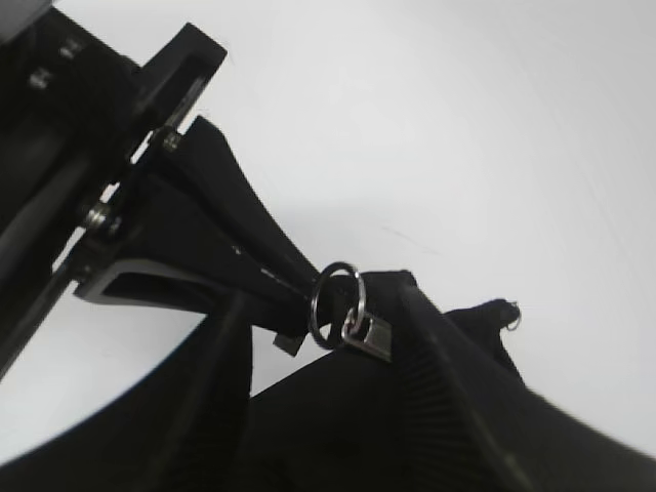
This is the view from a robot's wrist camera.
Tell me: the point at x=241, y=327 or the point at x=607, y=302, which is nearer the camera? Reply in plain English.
The point at x=241, y=327, by the look of it.
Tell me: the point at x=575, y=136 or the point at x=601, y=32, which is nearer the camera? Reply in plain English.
The point at x=575, y=136, by the look of it.
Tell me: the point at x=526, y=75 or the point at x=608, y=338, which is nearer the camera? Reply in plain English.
The point at x=608, y=338, by the look of it.
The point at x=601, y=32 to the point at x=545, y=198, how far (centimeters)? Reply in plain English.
Just about 28.1 cm.
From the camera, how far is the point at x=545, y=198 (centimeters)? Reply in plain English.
Close to 46.6 cm.
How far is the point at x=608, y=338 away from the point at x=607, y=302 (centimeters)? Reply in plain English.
~3.3 cm
